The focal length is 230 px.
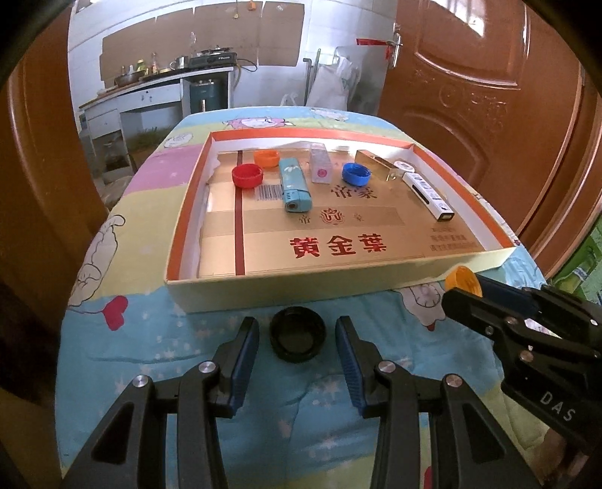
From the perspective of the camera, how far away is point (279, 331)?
0.122 m

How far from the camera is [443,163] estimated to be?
1.192 ft

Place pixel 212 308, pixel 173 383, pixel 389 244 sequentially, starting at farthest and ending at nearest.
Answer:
pixel 389 244 > pixel 212 308 > pixel 173 383

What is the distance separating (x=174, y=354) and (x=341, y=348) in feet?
0.298

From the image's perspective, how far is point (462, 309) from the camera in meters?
0.107

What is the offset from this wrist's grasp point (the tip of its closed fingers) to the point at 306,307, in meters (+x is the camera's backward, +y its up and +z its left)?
(-0.008, 0.008, -0.004)

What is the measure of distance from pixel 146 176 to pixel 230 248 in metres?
0.179

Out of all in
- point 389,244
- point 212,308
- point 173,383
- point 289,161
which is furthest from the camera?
point 289,161

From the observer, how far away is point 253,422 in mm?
93

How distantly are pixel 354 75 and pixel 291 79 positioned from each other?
25.35 inches

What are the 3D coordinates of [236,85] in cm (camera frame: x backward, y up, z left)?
(-139.8, 142.3, 50.7)

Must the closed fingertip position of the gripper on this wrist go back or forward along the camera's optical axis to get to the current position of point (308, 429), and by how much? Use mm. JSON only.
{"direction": "back", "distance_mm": 36}

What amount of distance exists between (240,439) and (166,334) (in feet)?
0.238

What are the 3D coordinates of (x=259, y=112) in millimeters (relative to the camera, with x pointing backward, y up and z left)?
(-438, 341, 91)

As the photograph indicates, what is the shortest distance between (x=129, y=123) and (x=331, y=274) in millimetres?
1959

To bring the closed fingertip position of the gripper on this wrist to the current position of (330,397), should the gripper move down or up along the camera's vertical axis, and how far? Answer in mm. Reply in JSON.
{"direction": "down", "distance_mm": 36}

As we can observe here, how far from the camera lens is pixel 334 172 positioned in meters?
0.243

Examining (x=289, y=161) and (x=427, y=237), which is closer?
(x=427, y=237)

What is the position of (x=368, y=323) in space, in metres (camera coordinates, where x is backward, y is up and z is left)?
(-0.135, -0.037, -0.042)

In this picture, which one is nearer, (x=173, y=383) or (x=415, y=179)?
(x=173, y=383)

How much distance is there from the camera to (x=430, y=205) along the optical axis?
8.67 inches

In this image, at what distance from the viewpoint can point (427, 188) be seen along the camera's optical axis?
23.3 centimetres

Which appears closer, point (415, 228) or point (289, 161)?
point (415, 228)

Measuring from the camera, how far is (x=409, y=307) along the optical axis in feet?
0.473

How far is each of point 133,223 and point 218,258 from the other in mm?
99

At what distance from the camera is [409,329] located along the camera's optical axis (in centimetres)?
13.4

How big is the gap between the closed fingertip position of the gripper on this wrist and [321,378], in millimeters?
35
